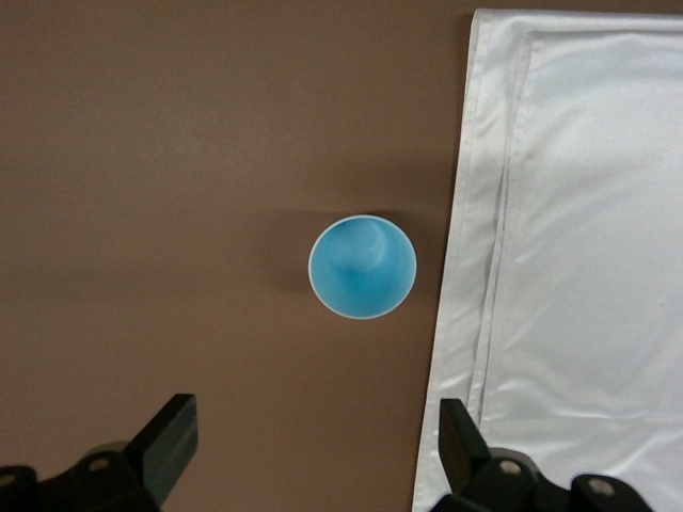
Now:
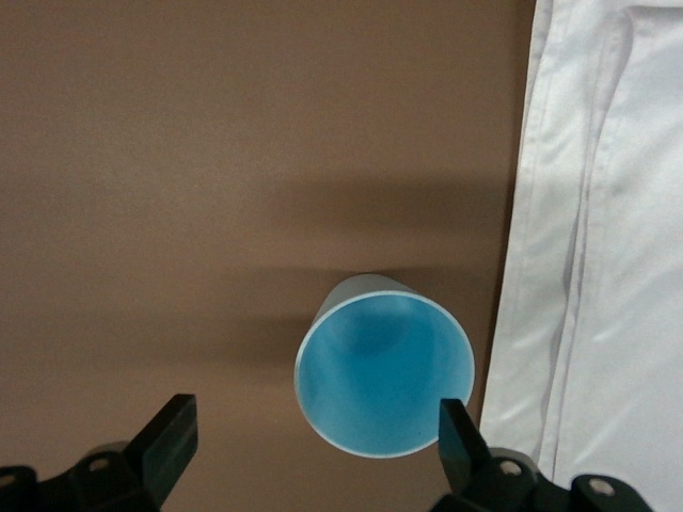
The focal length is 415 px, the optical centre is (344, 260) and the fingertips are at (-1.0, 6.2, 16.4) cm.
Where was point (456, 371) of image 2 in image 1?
[410, 271]
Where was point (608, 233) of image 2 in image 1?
[523, 186]
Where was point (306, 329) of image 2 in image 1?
[313, 243]
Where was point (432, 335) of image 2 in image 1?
[397, 251]
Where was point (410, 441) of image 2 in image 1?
[384, 307]
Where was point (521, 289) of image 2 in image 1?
[463, 225]
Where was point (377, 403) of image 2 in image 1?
[363, 293]
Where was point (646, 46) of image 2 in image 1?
[539, 58]
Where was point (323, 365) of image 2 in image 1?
[328, 272]
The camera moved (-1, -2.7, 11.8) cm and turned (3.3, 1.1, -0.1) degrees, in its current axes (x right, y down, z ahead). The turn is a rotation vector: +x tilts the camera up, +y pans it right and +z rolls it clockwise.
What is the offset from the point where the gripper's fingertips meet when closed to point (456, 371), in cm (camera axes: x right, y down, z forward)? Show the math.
Match in image 1: (410, 271)
Lens distortion: small
Corrected for the turn = (410, 271) rotated by (-3.3, -1.1, 0.1) degrees = (402, 295)
Disparity in y = 295 − 371 = -76 px
Pixels from centre = 295 − 260 = 35 px
Depth = (focal length × move down − pixels from centre × move ahead) ÷ disparity = (415 × (-2.7) − 35 × 11.8) ÷ (-76) = (-1120.5 − 413) ÷ (-76) = -1533.5 ÷ (-76) = 20.2 cm
Right of the camera = (x − centre x) × depth ÷ focal length = (456 − 344) × 20.2 ÷ 415 = 5.5 cm
Down from the camera = (y − centre y) × depth ÷ focal length = (371 − 260) × 20.2 ÷ 415 = 5.4 cm
Offset = (right, down, depth) − fingertips = (5.5, 5.4, 20.2) − (-1.0, 6.2, 16.4) = (6.5, -0.8, 3.8) cm
Between the fingers? no
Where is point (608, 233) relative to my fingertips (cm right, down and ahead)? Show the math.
Match in image 1: (523, 186)
Lens distortion: small
Corrected for the turn = (523, 186) rotated by (-3.3, -1.1, 0.1) degrees = (512, 211)
Disparity in x = 512 − 608 = -96 px
Pixels from centre = 512 − 344 = 168 px
Depth = (focal length × move right − pixels from centre × move ahead) ÷ disparity = (415 × (-1) − 168 × 11.8) ÷ (-96) = (-415 − 1982.4) ÷ (-96) = -2397.4 ÷ (-96) = 25.0 cm
Right of the camera ≈ 16.1 cm
Down from the camera ≈ -1.7 cm
Offset = (right, down, depth) − fingertips = (16.1, -1.7, 25.0) − (-1.0, 6.2, 16.4) = (17.1, -7.9, 8.6) cm
Between the fingers? no
